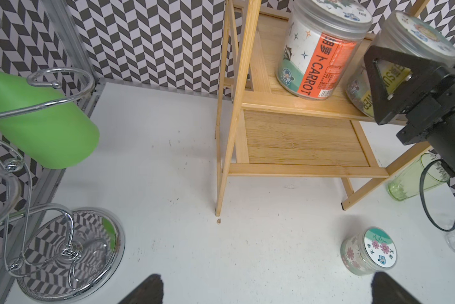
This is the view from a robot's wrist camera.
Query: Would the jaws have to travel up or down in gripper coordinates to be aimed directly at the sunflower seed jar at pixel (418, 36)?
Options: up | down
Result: up
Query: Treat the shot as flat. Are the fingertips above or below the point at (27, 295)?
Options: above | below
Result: above
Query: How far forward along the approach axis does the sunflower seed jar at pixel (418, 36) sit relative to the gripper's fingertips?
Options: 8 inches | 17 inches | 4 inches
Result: 8 inches
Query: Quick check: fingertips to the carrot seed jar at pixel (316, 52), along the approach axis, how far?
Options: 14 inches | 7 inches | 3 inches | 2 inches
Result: 7 inches
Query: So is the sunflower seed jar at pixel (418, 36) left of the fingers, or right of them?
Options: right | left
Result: right
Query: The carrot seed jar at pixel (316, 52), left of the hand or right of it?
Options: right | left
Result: right
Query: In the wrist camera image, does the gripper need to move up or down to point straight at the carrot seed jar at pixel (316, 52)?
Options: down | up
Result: up
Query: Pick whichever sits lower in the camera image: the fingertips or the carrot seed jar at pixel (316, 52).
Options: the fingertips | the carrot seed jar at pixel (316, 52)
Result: the fingertips
